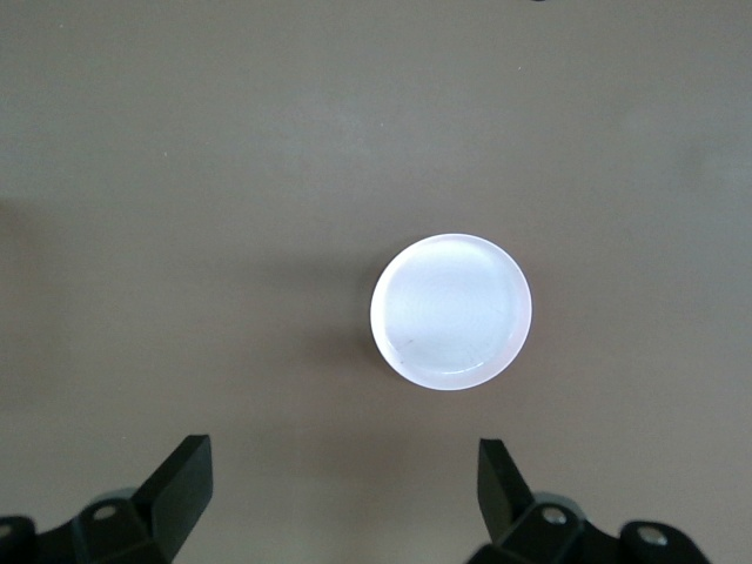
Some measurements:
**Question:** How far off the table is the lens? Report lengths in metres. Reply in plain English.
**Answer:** The camera is at 0.522 metres.

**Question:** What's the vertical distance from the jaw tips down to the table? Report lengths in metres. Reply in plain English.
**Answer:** The tips are 0.371 metres up.

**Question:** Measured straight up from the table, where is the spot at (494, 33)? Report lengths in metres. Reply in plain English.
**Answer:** It's 0.000 metres up.

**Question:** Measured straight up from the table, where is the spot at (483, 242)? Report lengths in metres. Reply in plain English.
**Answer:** It's 0.017 metres up.

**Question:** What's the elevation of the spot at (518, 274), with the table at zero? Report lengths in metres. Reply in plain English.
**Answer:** It's 0.018 metres up.

